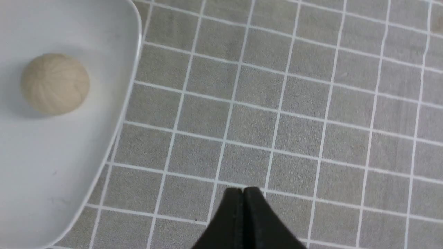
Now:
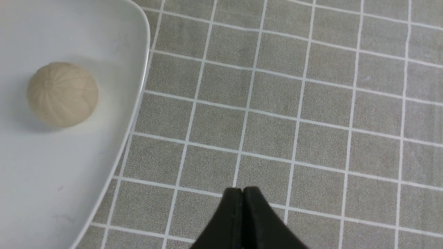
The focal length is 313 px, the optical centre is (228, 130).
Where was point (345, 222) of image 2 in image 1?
[316, 202]
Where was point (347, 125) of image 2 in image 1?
[323, 117]
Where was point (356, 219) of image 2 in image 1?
[326, 200]
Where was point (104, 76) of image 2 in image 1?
[96, 66]
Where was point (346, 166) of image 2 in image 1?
[319, 154]
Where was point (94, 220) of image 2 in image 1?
[88, 202]
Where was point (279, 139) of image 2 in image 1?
[261, 130]
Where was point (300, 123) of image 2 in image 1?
[281, 114]
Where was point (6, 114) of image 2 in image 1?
[1, 101]
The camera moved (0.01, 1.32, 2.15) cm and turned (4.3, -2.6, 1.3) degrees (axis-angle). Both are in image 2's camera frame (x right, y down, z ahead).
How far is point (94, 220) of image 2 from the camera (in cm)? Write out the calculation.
Match in image 1: (88, 202)
Lens distortion: small
Without the rotation = (88, 202) rotated by (-4.3, 2.6, -1.3) degrees = (104, 229)
Parallax in x = 104 - 94 = 10 px
Pixels from centre = 104 - 228 = -124 px
Depth = (focal length · move right - pixels from centre · move ahead) / parallax = (313 · 0.01 - (-124) · 2.15) / 10 = (3.13 - (-266.6)) / 10 = 269.73 / 10 = 27.0 cm
